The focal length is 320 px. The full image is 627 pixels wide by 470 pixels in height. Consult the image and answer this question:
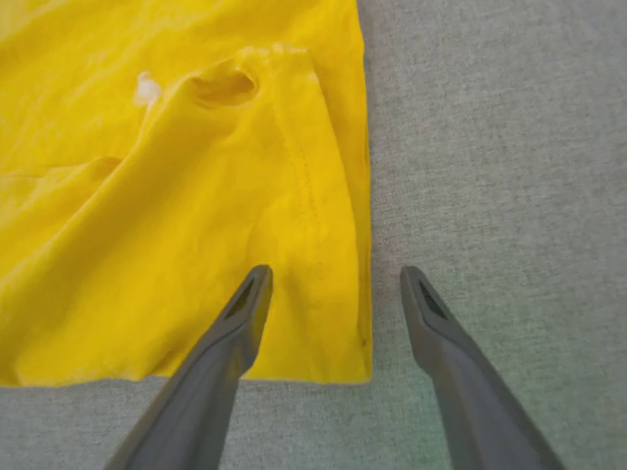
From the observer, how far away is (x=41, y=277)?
10.9 cm

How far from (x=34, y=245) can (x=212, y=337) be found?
0.09 meters

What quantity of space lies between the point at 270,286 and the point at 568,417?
0.10 m

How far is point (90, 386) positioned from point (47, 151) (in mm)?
97

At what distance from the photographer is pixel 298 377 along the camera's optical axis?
3.93 inches

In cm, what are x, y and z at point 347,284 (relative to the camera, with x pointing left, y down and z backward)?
(-1.0, 1.5, -9.6)

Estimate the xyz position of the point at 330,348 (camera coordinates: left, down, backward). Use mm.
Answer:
(-5, 34, -95)

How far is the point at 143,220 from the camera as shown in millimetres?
112

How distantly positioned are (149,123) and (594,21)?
0.569ft

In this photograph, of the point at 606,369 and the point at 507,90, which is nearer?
the point at 606,369

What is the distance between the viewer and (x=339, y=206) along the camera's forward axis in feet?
0.33

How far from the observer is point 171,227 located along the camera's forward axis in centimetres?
11.0

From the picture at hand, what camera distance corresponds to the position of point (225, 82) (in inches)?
4.52

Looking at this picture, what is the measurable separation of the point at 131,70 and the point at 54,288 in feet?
0.30

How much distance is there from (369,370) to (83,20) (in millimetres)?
202

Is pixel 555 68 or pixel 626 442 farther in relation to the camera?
pixel 555 68

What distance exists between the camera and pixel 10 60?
6.17 inches

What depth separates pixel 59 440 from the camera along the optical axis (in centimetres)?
12.2

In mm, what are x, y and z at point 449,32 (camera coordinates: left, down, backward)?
(-55, -81, -124)

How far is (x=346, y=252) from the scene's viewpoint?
0.10 meters
